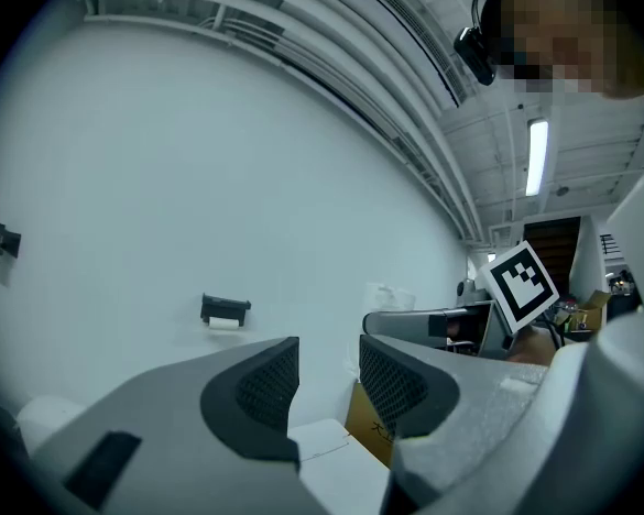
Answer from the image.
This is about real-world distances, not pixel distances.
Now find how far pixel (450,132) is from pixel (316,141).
about 161.0 centimetres
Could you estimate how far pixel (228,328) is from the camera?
about 54.8 centimetres
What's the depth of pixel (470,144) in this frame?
about 127.1 centimetres
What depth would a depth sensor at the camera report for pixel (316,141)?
about 96.7 centimetres
